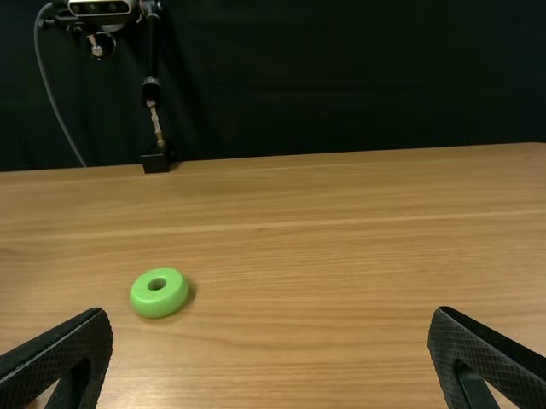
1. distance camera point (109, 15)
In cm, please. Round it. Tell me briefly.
Point (109, 15) appears at a camera distance of 44 cm.
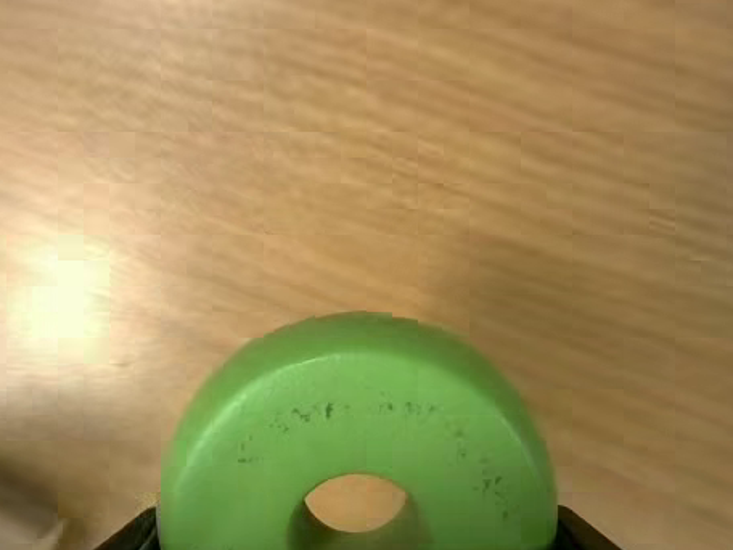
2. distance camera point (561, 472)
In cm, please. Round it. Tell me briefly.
Point (561, 472) appears at a camera distance of 18 cm.
